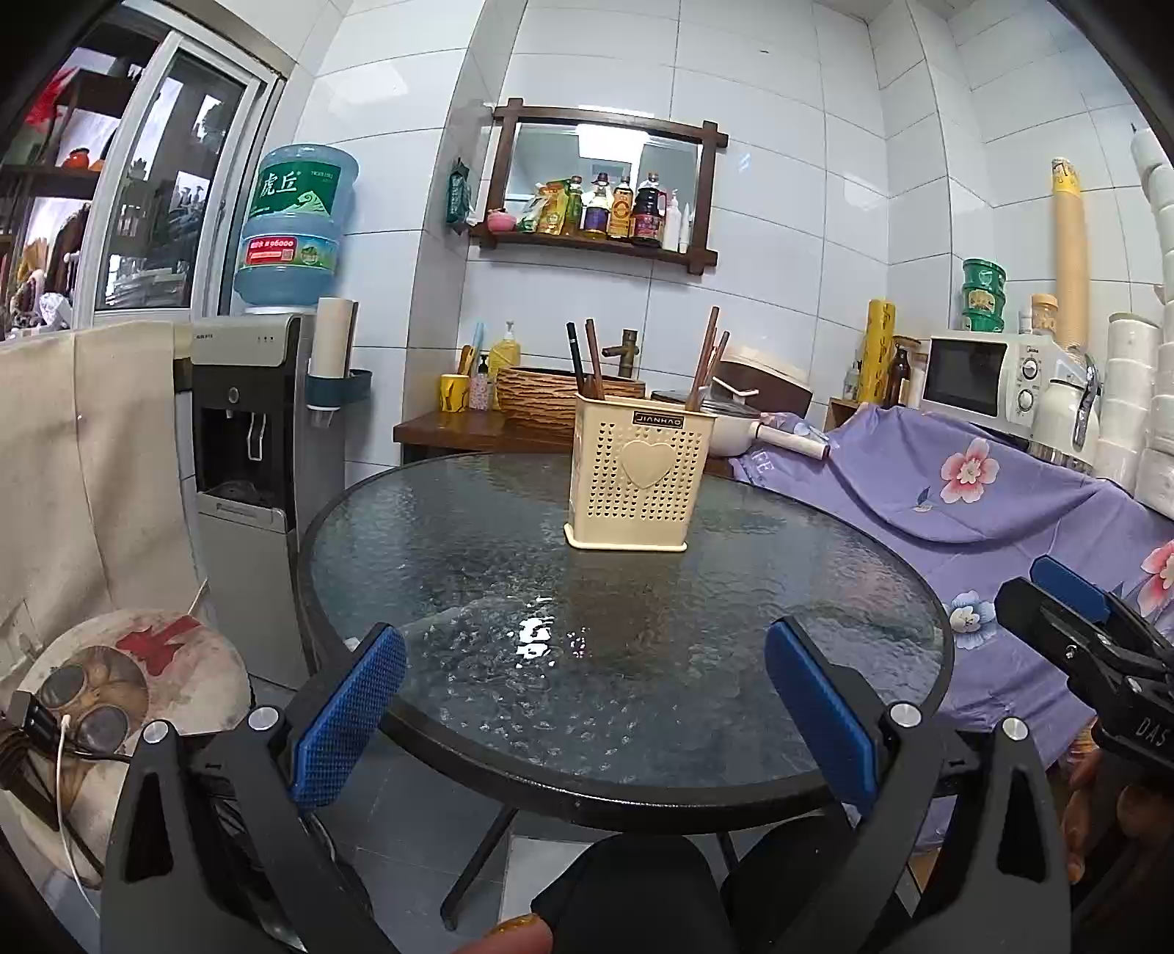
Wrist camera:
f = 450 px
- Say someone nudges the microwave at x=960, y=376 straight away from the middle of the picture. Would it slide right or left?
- right
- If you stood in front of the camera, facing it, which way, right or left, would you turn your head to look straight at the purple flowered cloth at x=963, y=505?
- left
